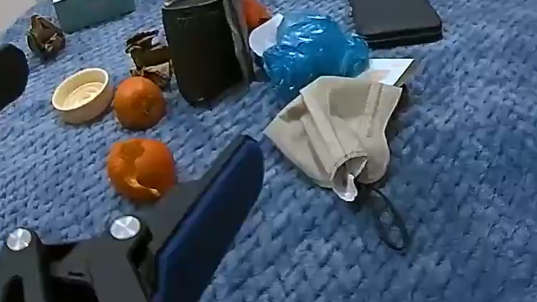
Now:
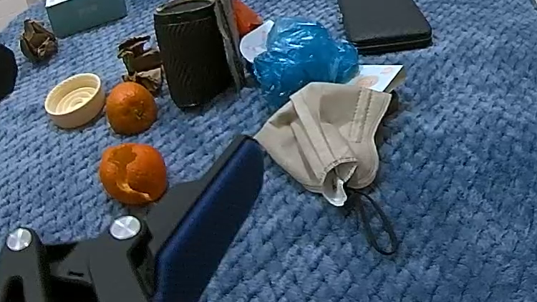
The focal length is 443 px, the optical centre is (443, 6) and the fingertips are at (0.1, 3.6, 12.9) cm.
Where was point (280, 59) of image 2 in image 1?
[289, 52]
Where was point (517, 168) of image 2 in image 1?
[528, 162]
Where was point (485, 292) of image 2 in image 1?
[497, 287]
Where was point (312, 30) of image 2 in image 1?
[322, 23]
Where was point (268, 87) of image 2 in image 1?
[278, 81]
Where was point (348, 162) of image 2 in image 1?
[358, 156]
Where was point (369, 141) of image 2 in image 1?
[380, 135]
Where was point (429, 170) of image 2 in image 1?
[440, 164]
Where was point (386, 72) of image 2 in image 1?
[397, 66]
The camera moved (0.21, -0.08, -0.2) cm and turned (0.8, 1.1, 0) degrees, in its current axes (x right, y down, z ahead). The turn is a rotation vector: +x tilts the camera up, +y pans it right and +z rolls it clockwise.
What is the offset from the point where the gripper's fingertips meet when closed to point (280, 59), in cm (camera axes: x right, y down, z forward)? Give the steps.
In image 1: (289, 52)
Lens distortion: small
Without the rotation = (289, 52) rotated by (-0.8, -1.1, 0) degrees = (279, 59)
Shift in x = 279 − 280 = -1 px, too small to triangulate
Estimated depth ≈ 29.8 cm
Right of the camera ≈ -11.6 cm
Down from the camera ≈ 3.8 cm
Offset = (right, down, depth) − fingertips = (-11.6, 3.8, 29.8) − (0.1, 3.6, 12.9) = (-11.7, 0.2, 16.9) cm
Between the fingers? no
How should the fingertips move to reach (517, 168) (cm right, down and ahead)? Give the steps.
In image 1: (528, 162)
Lens distortion: small
Without the rotation = (528, 162) rotated by (-0.8, -1.1, 0) degrees = (520, 168)
Shift in x = 520 − 517 = 3 px, too small to triangulate
Estimated depth ≈ 26.8 cm
Right of the camera ≈ 4.7 cm
Down from the camera ≈ 10.4 cm
Offset = (right, down, depth) − fingertips = (4.7, 10.4, 26.8) − (0.1, 3.6, 12.9) = (4.6, 6.8, 13.9) cm
Between the fingers? no
